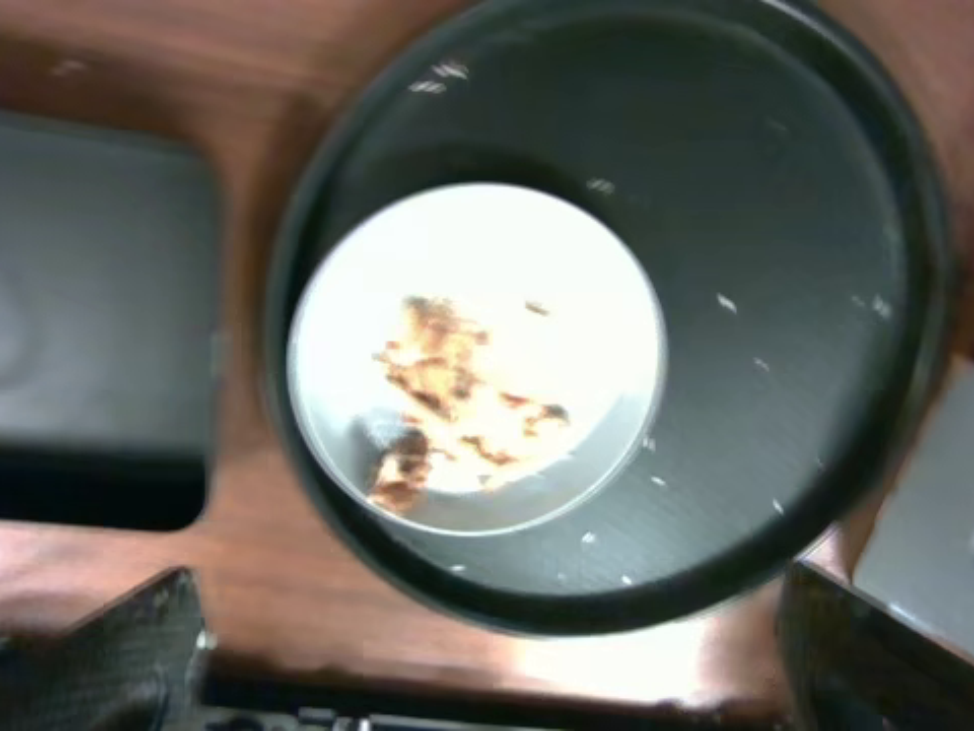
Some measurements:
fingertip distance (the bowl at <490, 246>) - 25 cm.
